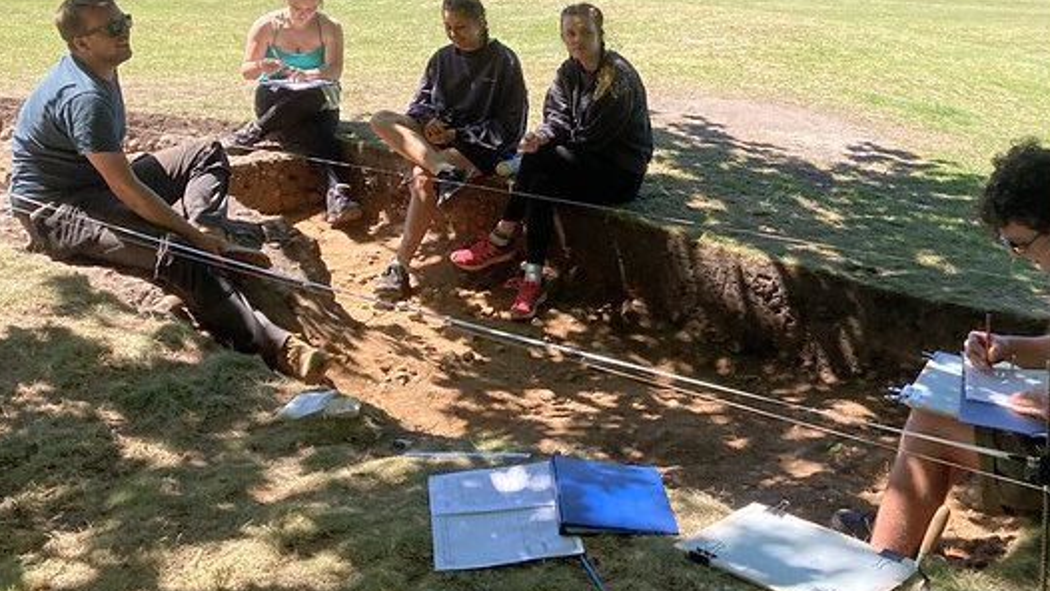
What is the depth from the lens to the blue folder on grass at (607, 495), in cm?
397.7
